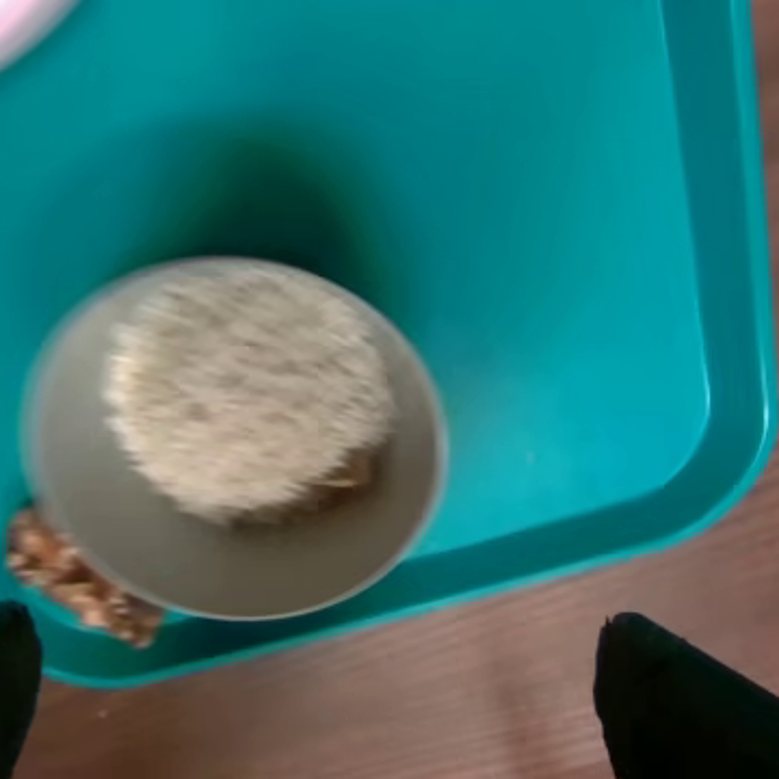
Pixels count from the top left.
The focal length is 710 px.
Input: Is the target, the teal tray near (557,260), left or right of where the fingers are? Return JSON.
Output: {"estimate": "right"}
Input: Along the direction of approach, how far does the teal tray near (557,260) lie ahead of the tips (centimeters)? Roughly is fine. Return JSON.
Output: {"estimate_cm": 15}
